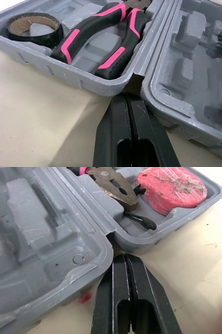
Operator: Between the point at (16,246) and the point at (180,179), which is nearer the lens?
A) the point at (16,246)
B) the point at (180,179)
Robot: A
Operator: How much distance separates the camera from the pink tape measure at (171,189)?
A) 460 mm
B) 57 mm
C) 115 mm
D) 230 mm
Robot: C
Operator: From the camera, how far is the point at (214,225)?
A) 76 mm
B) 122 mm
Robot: B
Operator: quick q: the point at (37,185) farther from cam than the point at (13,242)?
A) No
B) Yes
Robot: B
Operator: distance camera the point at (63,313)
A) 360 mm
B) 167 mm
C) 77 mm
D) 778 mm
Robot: C
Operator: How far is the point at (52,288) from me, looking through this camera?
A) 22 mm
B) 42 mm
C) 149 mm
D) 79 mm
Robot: D
